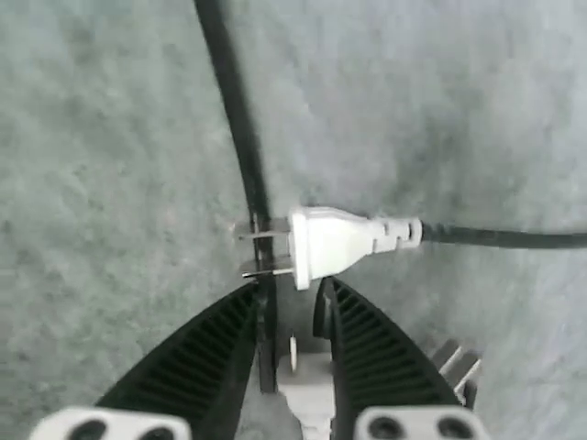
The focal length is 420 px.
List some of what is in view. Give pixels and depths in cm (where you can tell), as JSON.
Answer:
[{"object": "white two-prong plug", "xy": [336, 244], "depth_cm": 12.2}, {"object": "black cord", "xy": [234, 120]}]

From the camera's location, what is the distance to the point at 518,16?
0.371 ft

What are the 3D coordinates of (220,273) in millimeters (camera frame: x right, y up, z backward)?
(-21, -18, -129)

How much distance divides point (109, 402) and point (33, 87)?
73 mm

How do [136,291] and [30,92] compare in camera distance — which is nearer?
[30,92]

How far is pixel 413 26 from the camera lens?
0.11 meters

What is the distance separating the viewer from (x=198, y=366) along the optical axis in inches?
3.58

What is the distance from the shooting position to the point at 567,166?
136mm

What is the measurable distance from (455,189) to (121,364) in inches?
4.77

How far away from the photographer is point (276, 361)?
143 mm

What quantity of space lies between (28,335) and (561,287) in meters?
0.19

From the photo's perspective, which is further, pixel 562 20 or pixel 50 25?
pixel 562 20

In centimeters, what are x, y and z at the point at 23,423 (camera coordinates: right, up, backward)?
(-8.8, -6.9, -13.7)

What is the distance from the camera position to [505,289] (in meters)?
0.15

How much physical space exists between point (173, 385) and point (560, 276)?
5.73 inches

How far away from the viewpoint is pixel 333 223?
122mm

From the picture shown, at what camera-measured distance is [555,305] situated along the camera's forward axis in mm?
164

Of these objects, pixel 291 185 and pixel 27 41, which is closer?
pixel 27 41
